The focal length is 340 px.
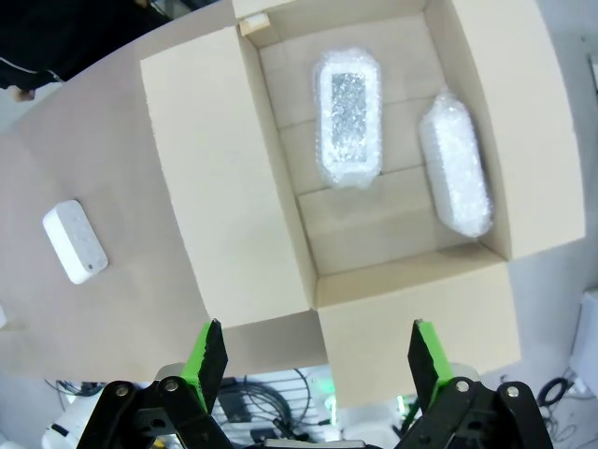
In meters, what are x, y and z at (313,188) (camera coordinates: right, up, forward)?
(0.019, 0.061, 0.467)

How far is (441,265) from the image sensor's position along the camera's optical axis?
420 mm

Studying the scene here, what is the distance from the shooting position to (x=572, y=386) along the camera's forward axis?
144.7cm

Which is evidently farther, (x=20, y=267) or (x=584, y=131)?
(x=584, y=131)

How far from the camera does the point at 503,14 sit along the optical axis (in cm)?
28.9

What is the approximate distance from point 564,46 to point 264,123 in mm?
1471

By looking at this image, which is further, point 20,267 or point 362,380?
point 20,267

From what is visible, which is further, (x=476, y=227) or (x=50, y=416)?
(x=50, y=416)

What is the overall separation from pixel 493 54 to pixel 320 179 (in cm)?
28.1

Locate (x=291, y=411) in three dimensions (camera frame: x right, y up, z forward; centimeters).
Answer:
(-2.0, -42.6, 73.6)

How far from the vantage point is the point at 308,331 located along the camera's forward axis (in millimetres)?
521

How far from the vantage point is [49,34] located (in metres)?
0.375

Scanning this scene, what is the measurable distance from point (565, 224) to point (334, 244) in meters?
0.322

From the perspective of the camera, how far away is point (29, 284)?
583 millimetres

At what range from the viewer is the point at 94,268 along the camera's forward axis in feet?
1.616

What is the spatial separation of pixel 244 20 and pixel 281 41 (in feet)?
0.343

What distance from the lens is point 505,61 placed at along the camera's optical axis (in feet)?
0.996
